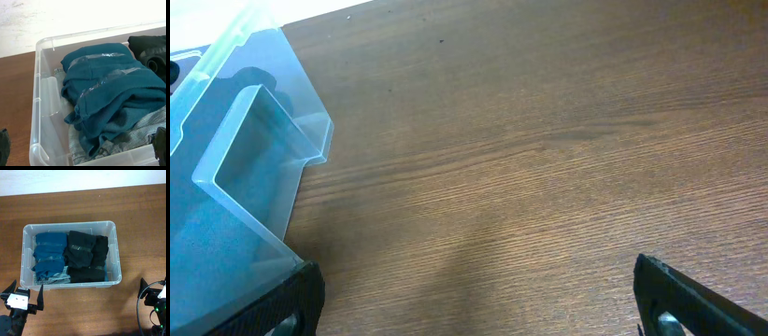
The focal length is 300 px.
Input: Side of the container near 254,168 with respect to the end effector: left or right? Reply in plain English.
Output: Horizontally, the container near 254,168 is offset from the gripper to the left.
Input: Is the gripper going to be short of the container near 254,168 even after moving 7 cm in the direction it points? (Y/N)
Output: Y.
